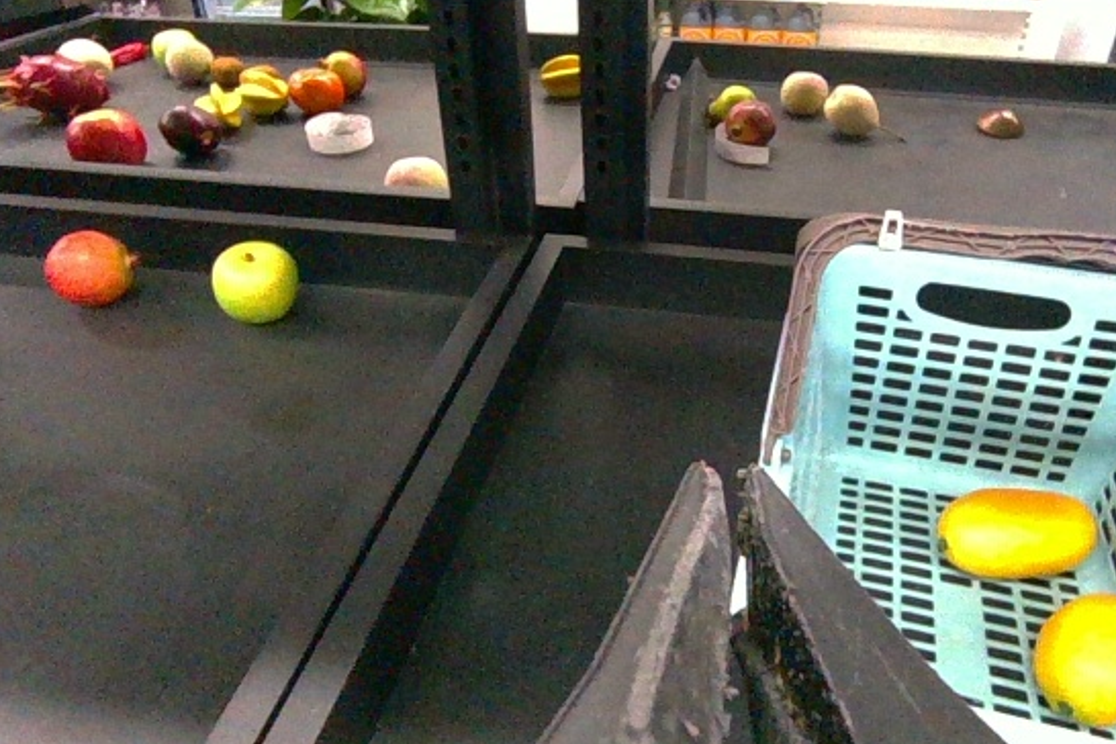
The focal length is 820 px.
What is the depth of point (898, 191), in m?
1.154
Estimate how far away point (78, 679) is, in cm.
51.1
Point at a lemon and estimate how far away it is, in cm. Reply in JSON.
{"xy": [1102, 655], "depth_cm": 46.8}
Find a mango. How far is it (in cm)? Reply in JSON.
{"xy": [1014, 530], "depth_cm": 55.5}
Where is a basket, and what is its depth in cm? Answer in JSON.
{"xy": [853, 409], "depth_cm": 65.7}
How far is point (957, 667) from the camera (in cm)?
51.9
